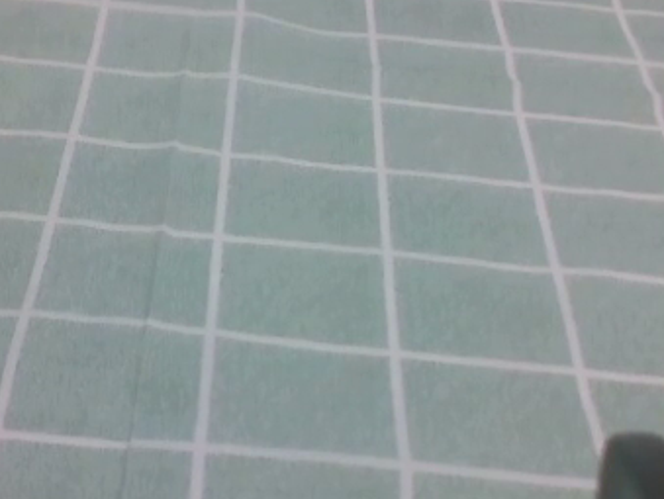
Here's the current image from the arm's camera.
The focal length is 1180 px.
1. What's the length of the vector from point (134, 451) to point (459, 200) in cm? Tell me briefly.
roughly 14.0 cm
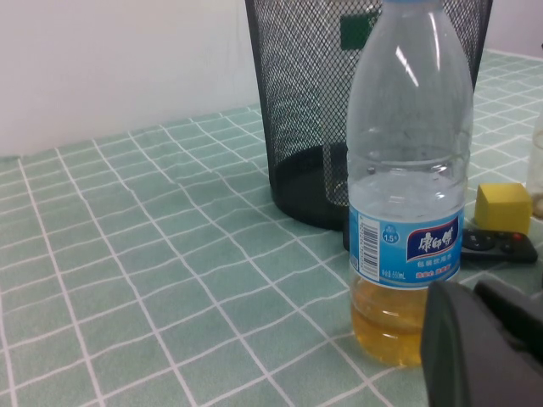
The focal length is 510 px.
2. What's the length of the vector from point (515, 355) to point (27, 96) in cm? Tell me briefly.
roughly 69.8 cm
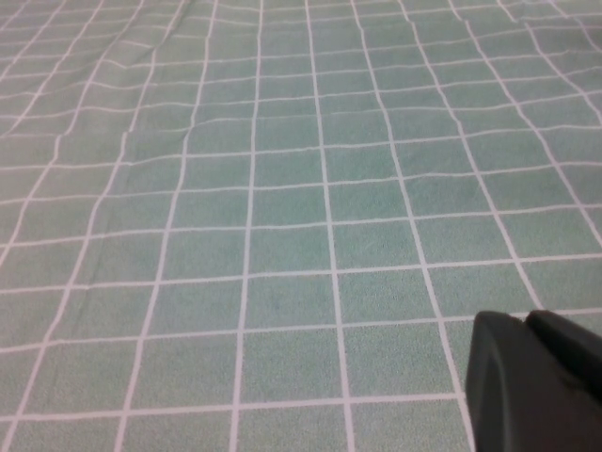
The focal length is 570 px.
3. What's the length of the vector from point (197, 161) to point (269, 416) in cm? Tell me briefly.
roughly 20.5 cm
